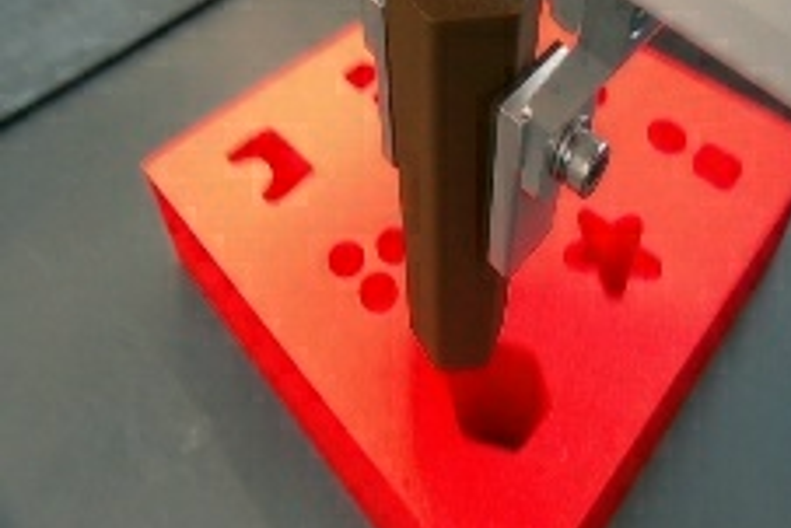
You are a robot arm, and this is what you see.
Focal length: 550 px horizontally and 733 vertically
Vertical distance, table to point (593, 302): 0.050m.
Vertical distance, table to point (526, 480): 0.050m.
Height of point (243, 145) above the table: 0.049m.
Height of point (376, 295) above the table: 0.046m.
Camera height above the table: 0.208m.
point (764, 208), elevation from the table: 0.049m.
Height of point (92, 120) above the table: 0.000m.
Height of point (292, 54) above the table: 0.000m.
